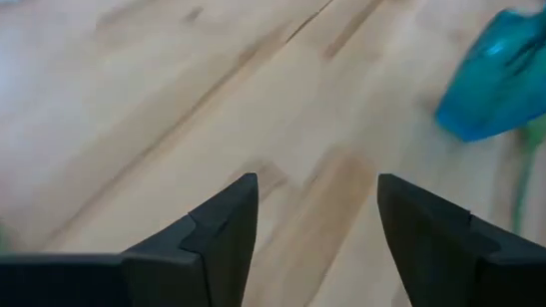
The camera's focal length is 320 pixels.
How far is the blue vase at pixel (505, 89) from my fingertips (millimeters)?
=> Approximately 196 mm.
